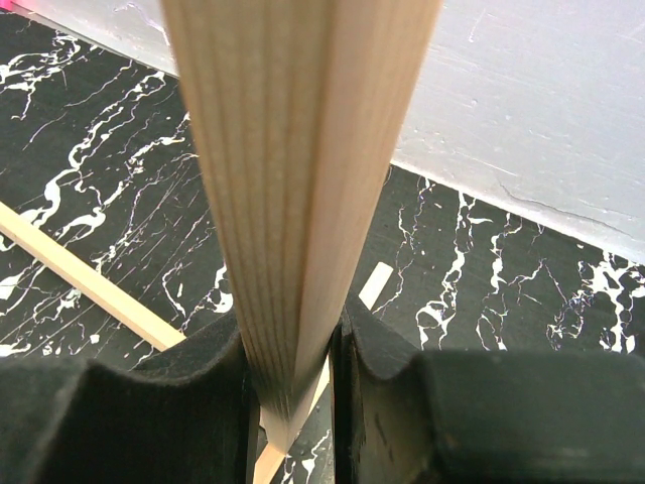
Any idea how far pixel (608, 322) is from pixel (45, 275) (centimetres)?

Around 44.3 centimetres, point to point.

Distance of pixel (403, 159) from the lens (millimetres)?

379 millimetres.

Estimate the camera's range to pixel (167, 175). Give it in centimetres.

Maybe 35.0 centimetres.

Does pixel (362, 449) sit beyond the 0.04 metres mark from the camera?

yes

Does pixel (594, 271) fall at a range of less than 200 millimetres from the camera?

no

